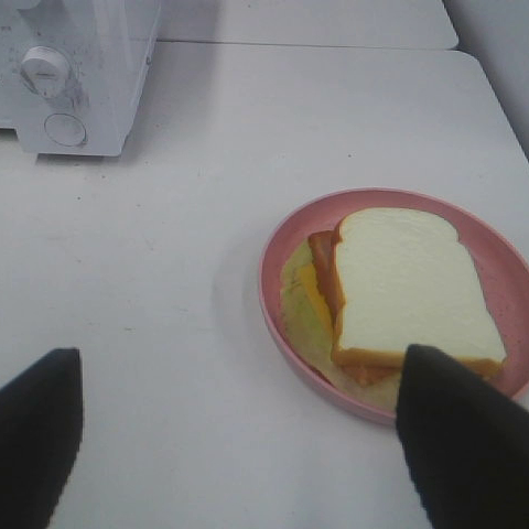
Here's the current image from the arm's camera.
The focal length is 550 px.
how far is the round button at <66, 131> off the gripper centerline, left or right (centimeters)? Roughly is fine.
Left: 15cm
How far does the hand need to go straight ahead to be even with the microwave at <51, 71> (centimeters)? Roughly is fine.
37cm
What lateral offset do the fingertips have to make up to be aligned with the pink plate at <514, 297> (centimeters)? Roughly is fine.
Right: 21cm
